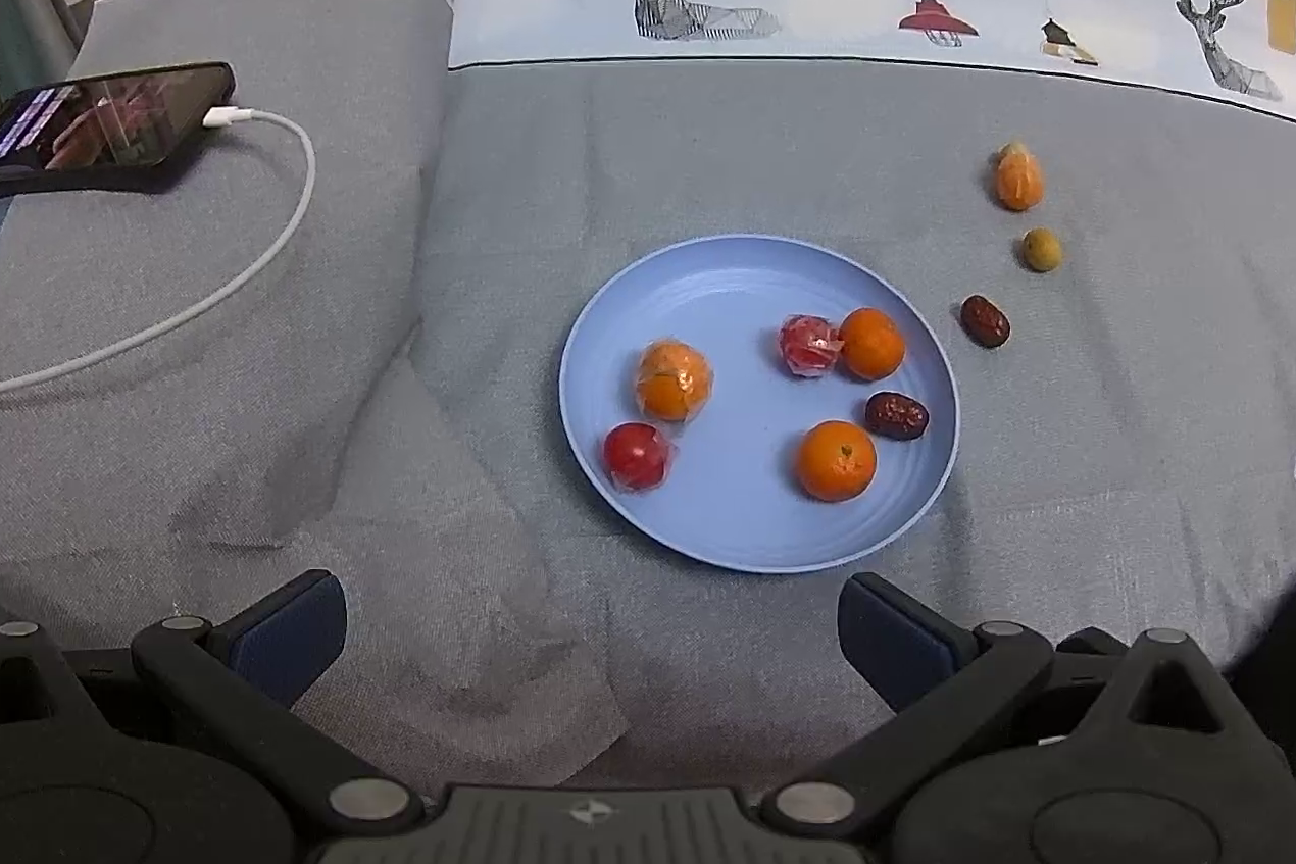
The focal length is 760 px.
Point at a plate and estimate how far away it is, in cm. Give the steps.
Location: (619, 316)
Endpoints: (574, 324), (945, 485)
Span in the image = sqrt((945 - 574)**2 + (485 - 324)**2) = 404 px
Actual span ~ 20.1 cm
Depth = focal length * actual span / span in the image = 760 * 20.1 / 404 = 37.8 cm
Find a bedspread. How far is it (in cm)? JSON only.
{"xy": [1180, 347], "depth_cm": 38.6}
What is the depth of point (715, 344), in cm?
40.1
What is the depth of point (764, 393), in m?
0.385
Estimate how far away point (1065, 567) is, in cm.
32.1
